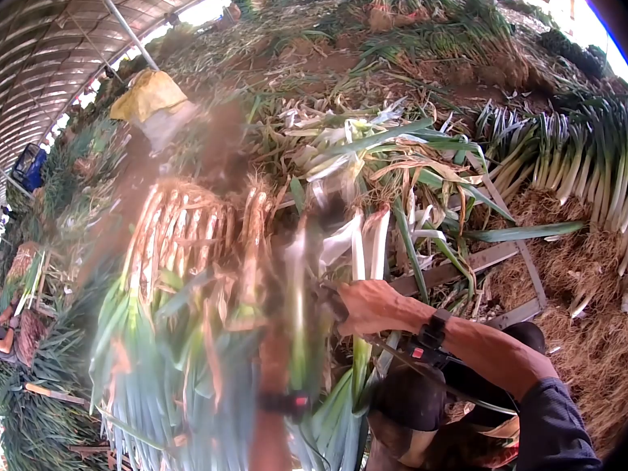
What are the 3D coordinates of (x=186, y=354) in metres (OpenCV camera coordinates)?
(-0.273, 0.258, 0.445)

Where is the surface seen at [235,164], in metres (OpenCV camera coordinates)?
(-0.389, -0.361, 1.182)

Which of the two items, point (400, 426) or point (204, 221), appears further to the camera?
point (204, 221)

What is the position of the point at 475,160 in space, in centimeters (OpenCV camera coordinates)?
(51.2, -24.0, 63.9)

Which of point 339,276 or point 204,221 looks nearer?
point 339,276

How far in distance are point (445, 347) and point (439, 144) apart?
0.603m

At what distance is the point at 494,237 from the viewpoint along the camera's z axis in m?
0.515

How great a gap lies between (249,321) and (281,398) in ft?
0.639

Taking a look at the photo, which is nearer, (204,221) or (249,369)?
(249,369)

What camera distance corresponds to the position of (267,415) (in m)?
0.312

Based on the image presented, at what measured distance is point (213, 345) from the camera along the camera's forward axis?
1.493ft

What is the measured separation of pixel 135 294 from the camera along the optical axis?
475mm

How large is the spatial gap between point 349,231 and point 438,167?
0.296 m

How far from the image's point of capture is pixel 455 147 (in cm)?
62.1

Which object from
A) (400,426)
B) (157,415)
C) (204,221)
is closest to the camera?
(400,426)

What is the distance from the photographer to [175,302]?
0.532 m

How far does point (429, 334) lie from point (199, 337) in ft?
1.460

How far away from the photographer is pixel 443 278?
52.0 centimetres

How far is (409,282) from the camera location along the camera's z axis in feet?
1.796

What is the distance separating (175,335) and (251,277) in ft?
0.785

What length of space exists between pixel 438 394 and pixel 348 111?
1.136 metres

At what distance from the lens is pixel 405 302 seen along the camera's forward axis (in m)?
0.340

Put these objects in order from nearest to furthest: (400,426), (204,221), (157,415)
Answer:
(400,426) → (157,415) → (204,221)
